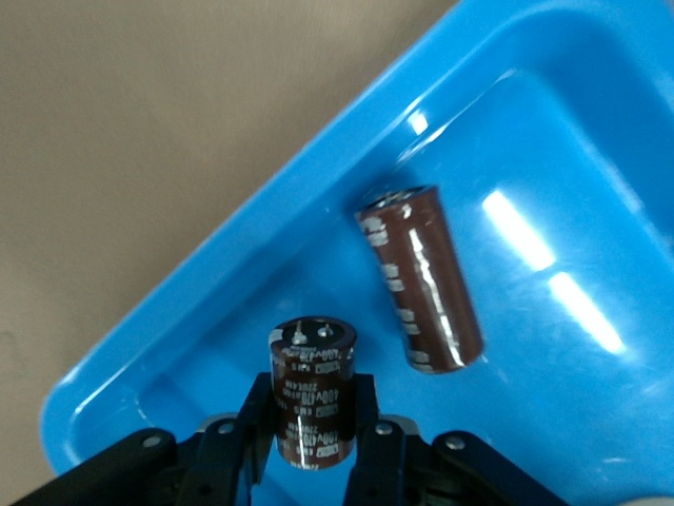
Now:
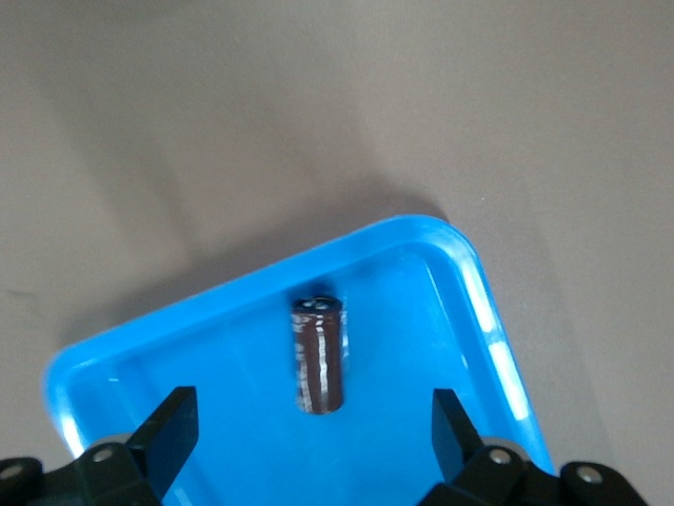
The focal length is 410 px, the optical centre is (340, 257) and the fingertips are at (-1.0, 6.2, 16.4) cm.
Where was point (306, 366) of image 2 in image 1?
[409, 297]
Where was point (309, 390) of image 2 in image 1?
[423, 336]
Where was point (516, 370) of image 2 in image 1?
out of view
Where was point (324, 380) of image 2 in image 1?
[441, 308]
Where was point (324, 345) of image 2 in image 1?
[426, 250]
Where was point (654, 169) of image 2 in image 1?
out of view
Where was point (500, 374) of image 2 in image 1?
out of view
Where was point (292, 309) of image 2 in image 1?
[361, 216]
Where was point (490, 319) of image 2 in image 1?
out of view
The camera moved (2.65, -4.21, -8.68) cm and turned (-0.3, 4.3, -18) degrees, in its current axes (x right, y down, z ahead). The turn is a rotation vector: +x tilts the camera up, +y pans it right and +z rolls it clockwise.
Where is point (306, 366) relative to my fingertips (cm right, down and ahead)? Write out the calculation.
Match in image 1: (409, 297)
Lens distortion: small
With the camera's turn undone = (409, 297) rotated by (0.3, -4.3, 18) degrees = (363, 309)
Disparity in x = 363 − 306 = 57 px
Pixels from centre = 363 − 340 = 23 px
Depth = (focal length × move right − pixels from centre × move ahead) / disparity = (410 × 2.65 − 23 × (-8.68)) / 57 = (1086.5 − (-199.64)) / 57 = 1286.14 / 57 = 22.6 cm
Right of the camera = (x − centre x) × depth / focal length = (306 − 340) × 22.6 / 410 = -1.9 cm
Down from the camera = (y − centre y) × depth / focal length = (366 − 257) × 22.6 / 410 = 6.0 cm
From the fingertips = (right, down, depth) − fingertips = (-1.9, 6.0, 22.6) − (-1.0, 6.2, 16.4) = (-0.9, -0.2, 6.2) cm
Between the fingers? no
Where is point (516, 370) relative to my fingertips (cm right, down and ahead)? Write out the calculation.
Match in image 1: out of view, so can't triangulate
Depth ≈ 21.1 cm
Right of the camera ≈ 9.2 cm
Down from the camera ≈ 5.9 cm
From the fingertips = (right, down, depth) − fingertips = (9.2, 5.9, 21.1) − (-1.0, 6.2, 16.4) = (10.2, -0.3, 4.7) cm
Between the fingers? no
